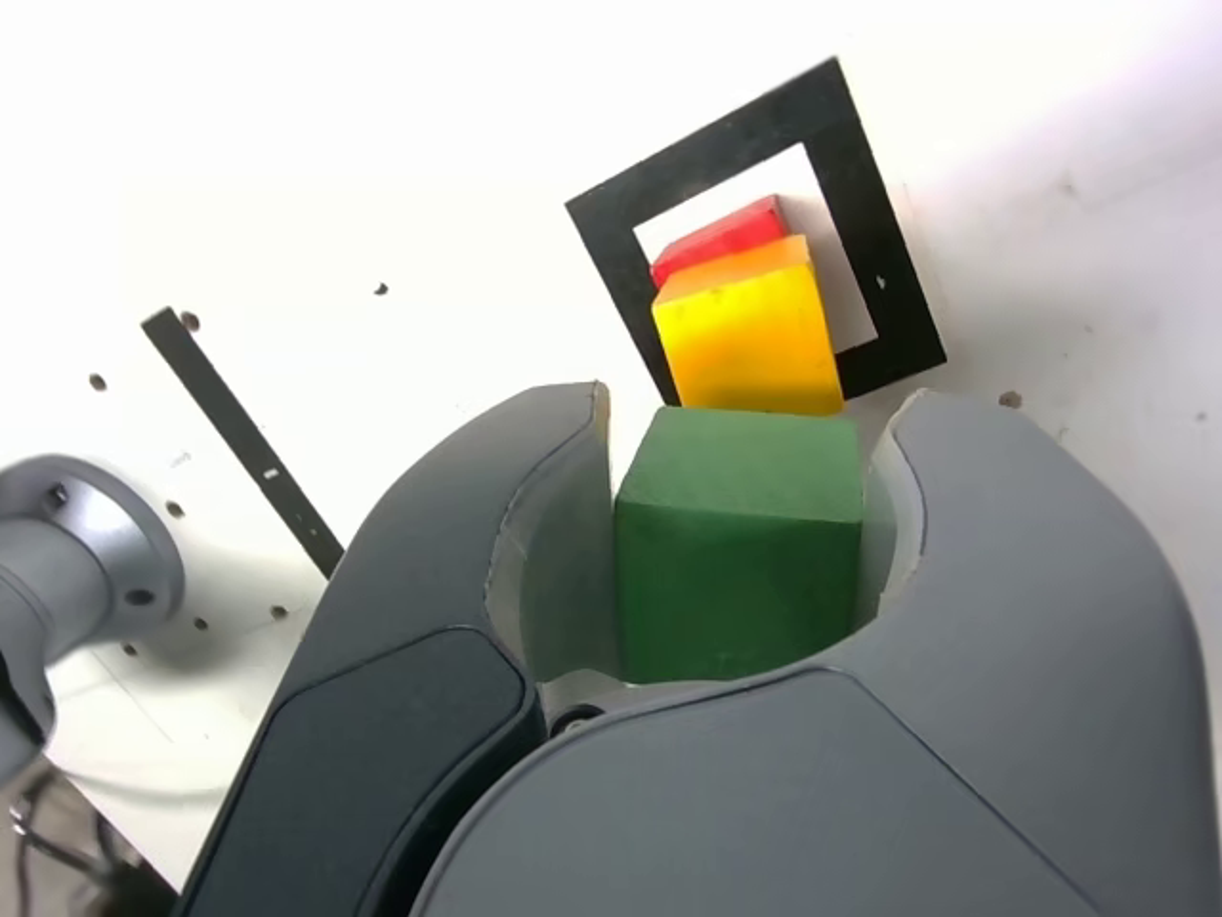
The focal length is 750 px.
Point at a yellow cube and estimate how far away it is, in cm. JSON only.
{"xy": [739, 319], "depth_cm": 18.4}
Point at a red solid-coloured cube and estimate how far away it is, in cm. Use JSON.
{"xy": [757, 224], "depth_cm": 21.3}
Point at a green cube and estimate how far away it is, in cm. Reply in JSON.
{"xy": [739, 501], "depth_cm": 11.9}
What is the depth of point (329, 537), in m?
0.346
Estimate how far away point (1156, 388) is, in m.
0.247
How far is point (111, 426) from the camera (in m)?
0.343
